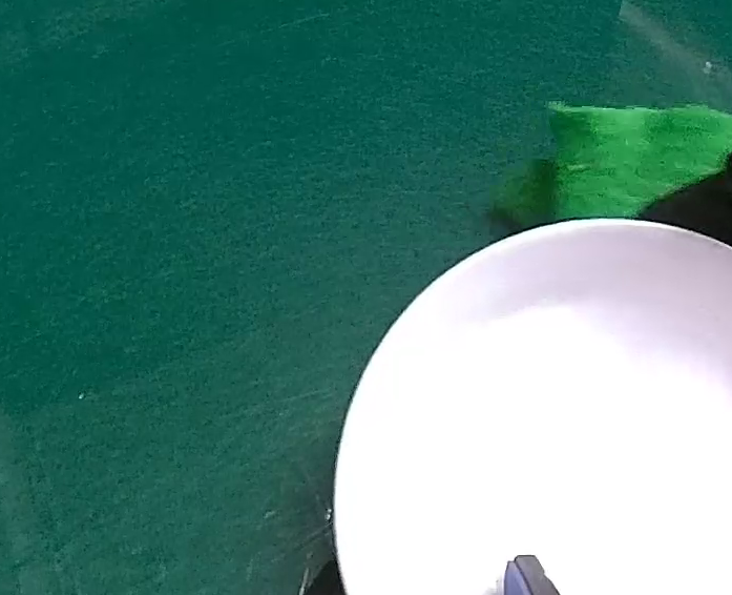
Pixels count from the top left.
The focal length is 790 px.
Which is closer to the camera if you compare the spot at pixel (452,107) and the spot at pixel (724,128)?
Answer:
The spot at pixel (724,128) is nearer.
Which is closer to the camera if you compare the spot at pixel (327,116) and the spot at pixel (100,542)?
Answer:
The spot at pixel (100,542) is nearer.
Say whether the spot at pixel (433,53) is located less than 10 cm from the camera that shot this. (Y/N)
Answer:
N
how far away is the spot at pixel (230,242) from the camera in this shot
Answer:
21.7 cm or so.
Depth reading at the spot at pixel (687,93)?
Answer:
Roughly 24.1 cm.
